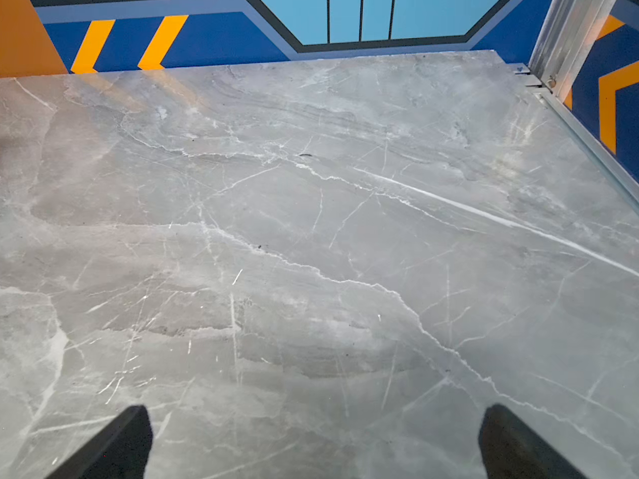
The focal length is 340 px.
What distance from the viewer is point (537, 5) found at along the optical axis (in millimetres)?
378

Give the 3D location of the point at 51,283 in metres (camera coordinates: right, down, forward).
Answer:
(-0.174, 0.027, 0.219)

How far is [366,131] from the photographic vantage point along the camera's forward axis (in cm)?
31.0

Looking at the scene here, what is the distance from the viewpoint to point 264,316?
201 mm

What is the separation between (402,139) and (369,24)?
17.2 cm

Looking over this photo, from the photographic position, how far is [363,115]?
0.327 m

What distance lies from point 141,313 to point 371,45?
1.204ft

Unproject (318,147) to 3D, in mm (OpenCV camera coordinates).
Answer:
(-1, -76, 298)

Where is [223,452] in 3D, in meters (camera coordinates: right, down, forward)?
(-0.045, 0.092, 0.160)

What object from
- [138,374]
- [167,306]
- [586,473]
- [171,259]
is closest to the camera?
[586,473]

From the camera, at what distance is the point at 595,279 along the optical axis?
209mm

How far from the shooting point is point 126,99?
0.361 meters

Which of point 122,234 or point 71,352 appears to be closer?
point 71,352

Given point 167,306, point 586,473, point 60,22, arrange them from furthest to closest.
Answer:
point 60,22, point 167,306, point 586,473

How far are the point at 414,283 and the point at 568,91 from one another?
1.182ft

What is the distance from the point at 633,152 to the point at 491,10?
0.203 meters

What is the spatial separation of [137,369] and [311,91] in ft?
0.948

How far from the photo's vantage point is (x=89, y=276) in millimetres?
221

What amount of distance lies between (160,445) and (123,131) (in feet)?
0.895

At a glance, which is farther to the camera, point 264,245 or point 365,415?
point 264,245

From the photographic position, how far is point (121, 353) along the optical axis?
0.622 feet

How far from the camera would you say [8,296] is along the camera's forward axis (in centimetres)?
21.4

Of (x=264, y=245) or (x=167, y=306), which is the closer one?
(x=167, y=306)
